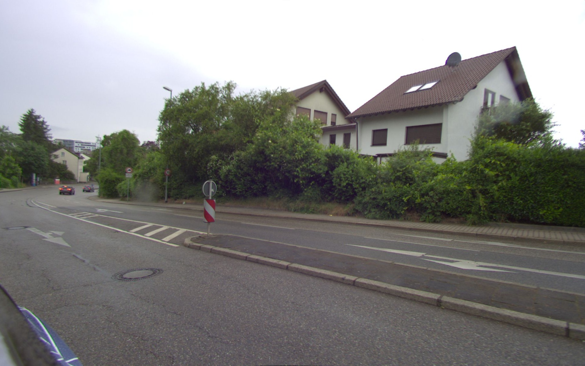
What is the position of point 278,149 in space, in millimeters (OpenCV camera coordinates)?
(-553, -1873, 18201)

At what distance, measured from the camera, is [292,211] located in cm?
1789

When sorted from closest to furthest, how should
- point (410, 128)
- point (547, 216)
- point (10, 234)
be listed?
point (10, 234), point (547, 216), point (410, 128)

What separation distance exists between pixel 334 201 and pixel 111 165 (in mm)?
43674

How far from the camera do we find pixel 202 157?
77.8 feet

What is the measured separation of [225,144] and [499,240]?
16.7m

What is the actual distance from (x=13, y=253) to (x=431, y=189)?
13.8 meters

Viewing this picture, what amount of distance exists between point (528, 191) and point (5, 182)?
284 feet

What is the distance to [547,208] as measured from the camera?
10.4 metres

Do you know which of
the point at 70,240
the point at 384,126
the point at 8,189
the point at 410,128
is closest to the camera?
the point at 70,240

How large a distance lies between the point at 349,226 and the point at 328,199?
452 cm

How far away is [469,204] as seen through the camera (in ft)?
39.5

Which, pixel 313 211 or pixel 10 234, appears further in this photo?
pixel 313 211

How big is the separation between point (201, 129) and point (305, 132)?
11903 mm

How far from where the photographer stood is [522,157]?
1114 cm

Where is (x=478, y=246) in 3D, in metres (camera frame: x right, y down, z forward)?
(7.41, 2.44, 11.84)

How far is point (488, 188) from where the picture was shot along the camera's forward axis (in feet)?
38.4

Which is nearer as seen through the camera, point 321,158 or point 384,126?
point 321,158

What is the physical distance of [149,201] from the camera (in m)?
31.1

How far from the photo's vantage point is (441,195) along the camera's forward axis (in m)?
12.6

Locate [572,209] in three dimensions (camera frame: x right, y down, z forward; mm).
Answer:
(9418, 889, 10083)

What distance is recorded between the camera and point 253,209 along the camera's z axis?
66.3 ft
